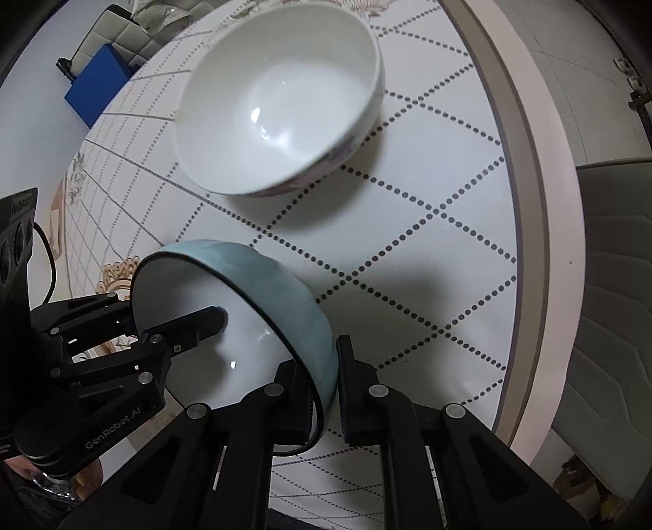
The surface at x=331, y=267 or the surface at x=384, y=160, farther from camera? the surface at x=331, y=267
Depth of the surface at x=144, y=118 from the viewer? approximately 0.190 m
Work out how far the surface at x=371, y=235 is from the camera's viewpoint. approximately 0.134 m
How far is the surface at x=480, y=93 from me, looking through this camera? approximately 0.095 m
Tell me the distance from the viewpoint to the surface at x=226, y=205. approximately 0.164 m
